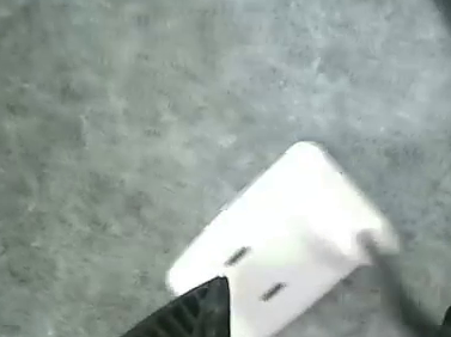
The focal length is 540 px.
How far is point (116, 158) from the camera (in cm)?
14.3
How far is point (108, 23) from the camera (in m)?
0.137
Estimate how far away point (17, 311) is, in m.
0.152
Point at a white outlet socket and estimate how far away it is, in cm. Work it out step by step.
Position in the image: (284, 234)
Opposite edges: (231, 201), (318, 299)
Size in the image = √((318 − 231)² + (299 − 201)²) = 131 px
Actual size ≈ 3.6 cm
Depth = focal length × actual size / size in the image = 540 × 3.6 / 131 = 14.8 cm
